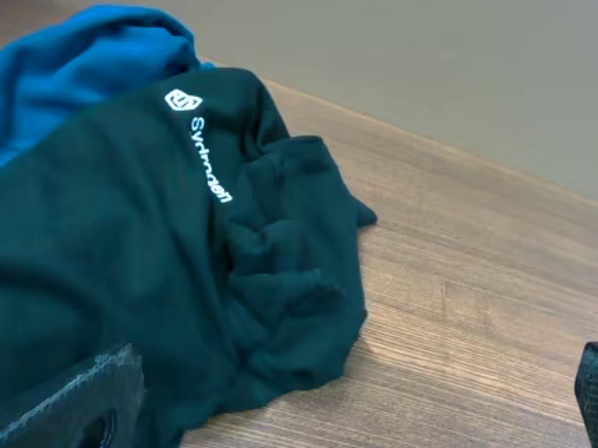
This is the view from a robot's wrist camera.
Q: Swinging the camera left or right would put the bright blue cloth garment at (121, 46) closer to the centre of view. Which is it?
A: left
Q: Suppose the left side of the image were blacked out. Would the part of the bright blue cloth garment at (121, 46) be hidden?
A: yes
